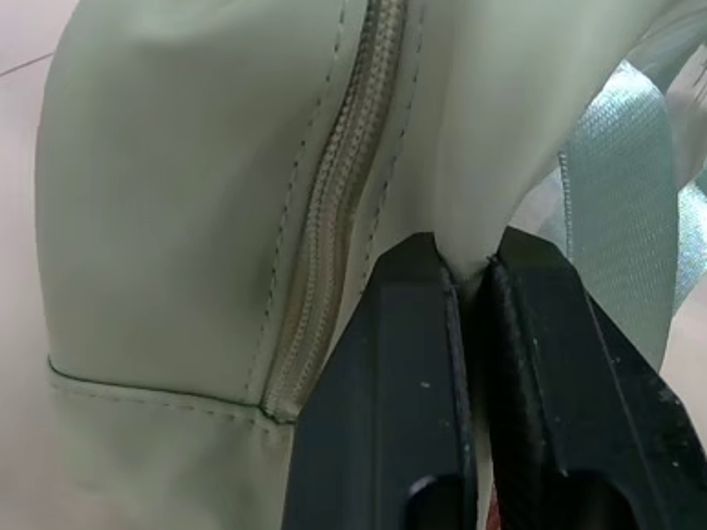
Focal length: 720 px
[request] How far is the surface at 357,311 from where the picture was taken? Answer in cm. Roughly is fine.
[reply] 7
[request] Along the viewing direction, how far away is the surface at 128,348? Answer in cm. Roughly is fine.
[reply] 12
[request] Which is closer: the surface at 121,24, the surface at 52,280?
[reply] surface at 121,24
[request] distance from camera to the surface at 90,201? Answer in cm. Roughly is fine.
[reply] 11
